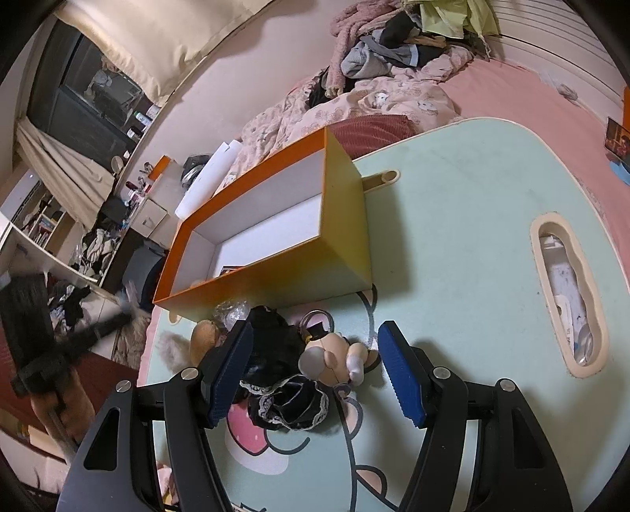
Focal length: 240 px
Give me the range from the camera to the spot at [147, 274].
1.53 m

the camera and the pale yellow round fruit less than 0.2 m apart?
no pale yellow round fruit in view

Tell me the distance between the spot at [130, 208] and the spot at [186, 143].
0.77 m

